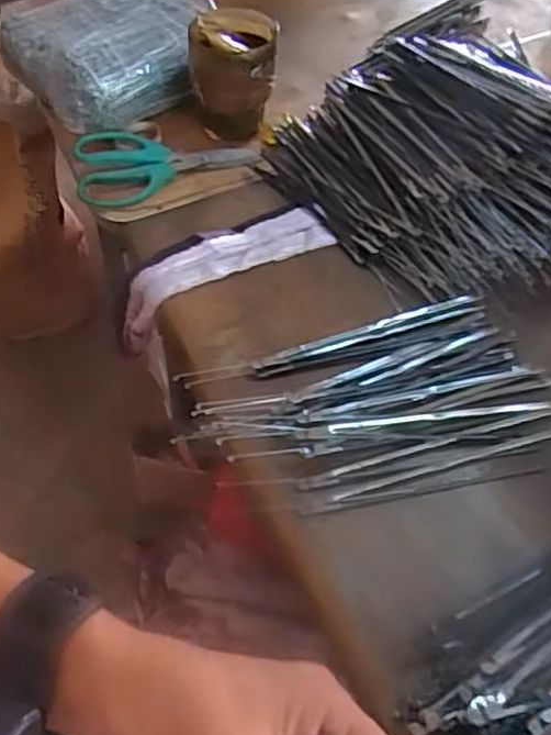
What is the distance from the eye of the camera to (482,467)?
513 mm

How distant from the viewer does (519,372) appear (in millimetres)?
556

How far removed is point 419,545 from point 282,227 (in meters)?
0.301

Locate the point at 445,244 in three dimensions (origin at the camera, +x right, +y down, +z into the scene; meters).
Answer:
(0.136, -0.104, 0.599)

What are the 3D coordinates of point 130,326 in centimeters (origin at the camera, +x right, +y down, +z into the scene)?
(-13.7, -4.0, 64.3)

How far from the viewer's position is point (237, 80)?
65.6 cm

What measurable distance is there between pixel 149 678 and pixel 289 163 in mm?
522

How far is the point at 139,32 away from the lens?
718 mm

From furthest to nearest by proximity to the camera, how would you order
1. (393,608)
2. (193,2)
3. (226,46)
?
(193,2), (226,46), (393,608)

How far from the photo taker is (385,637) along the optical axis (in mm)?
447

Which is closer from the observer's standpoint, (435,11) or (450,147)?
(450,147)

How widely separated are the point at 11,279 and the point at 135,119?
69.0 cm

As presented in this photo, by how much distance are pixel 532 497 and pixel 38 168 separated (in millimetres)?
869

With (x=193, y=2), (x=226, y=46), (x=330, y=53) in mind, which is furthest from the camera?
(x=330, y=53)

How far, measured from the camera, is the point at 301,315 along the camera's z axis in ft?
1.891

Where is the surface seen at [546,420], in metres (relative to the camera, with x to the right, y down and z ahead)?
(0.186, 0.034, 0.533)

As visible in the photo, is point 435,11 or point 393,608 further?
point 435,11

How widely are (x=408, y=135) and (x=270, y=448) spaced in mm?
328

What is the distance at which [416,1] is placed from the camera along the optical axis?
2.999 ft

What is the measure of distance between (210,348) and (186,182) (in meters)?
0.211

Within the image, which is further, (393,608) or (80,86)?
(80,86)

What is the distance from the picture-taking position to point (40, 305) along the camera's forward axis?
1.327 metres

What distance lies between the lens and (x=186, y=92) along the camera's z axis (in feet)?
2.386
